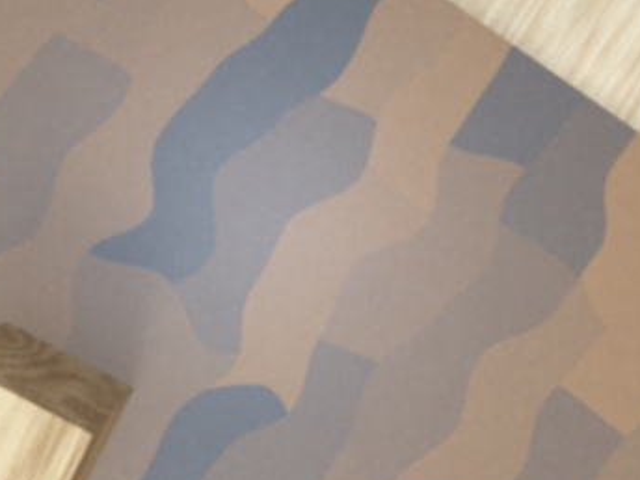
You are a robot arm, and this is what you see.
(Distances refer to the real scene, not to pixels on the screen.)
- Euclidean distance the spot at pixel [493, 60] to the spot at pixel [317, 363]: 4.2 inches
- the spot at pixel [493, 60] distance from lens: 9.9 inches
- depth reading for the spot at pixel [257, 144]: 10.0 inches
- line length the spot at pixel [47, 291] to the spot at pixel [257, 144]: 3.2 inches
